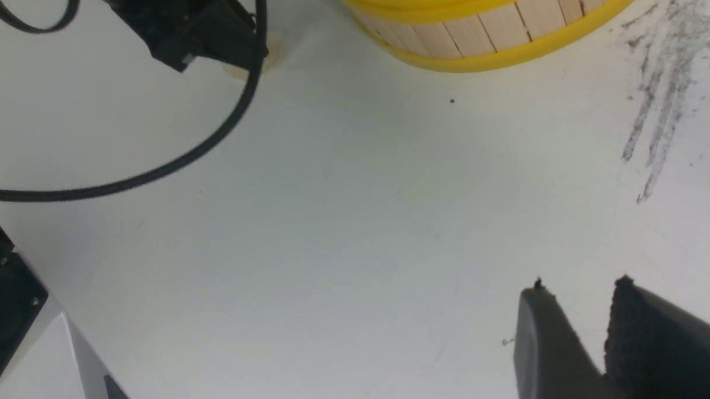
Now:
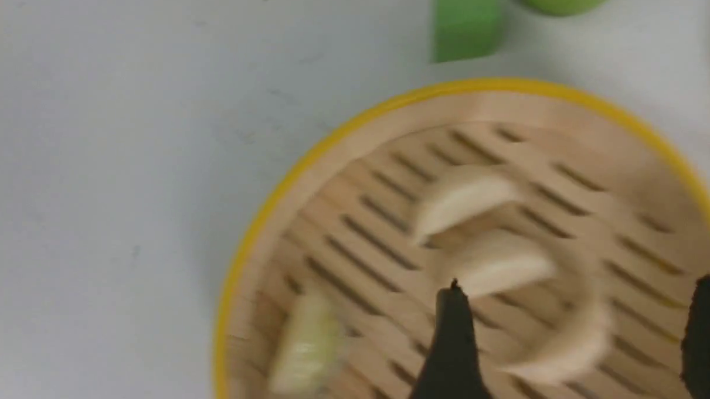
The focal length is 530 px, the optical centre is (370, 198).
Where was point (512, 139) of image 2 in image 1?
out of view
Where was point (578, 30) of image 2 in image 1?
out of view
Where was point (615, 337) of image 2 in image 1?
out of view
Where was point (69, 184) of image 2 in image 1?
out of view
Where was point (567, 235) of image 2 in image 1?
out of view
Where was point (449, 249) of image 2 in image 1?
out of view
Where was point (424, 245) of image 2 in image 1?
out of view
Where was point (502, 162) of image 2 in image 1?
out of view
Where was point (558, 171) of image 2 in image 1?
out of view
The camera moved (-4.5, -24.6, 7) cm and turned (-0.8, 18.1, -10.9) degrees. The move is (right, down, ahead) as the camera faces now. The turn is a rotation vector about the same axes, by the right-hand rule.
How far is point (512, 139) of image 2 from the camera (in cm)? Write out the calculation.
In image 1: out of view, so can't triangulate
Estimated depth ~ 26.3 cm
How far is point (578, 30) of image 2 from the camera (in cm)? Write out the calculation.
In image 1: out of view, so can't triangulate
Estimated depth ~ 32.3 cm
